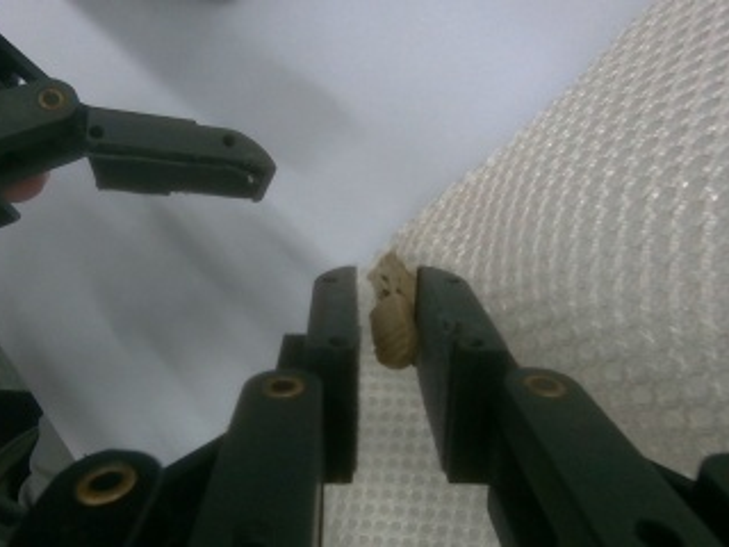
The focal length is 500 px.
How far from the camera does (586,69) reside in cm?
13.9

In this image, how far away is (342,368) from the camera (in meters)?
0.073

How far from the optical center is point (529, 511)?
6.2cm

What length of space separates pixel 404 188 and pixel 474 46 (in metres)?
0.047

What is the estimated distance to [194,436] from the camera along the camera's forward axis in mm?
159

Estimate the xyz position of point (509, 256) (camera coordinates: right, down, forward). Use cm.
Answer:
(3.8, -0.5, 13.4)

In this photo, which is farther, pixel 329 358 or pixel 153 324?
pixel 153 324

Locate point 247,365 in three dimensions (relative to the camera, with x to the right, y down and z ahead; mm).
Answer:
(-38, 30, 157)

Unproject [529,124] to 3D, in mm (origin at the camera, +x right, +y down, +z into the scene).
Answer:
(46, -42, 142)

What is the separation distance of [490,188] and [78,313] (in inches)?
5.95

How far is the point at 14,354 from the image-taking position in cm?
18.5

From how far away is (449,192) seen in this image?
145 millimetres

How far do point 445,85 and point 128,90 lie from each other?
118 millimetres

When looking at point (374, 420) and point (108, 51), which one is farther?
point (108, 51)

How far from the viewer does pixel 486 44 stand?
147 mm

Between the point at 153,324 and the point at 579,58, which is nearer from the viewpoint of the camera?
the point at 579,58

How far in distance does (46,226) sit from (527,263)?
0.176m

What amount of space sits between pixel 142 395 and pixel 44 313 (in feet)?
0.182

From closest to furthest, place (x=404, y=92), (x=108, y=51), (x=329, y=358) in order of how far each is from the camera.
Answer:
(x=329, y=358) → (x=404, y=92) → (x=108, y=51)

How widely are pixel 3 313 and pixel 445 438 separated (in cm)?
19.2

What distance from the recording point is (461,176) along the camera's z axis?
0.145m

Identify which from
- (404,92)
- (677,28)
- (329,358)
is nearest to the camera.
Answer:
(329,358)

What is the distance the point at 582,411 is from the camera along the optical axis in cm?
6.2
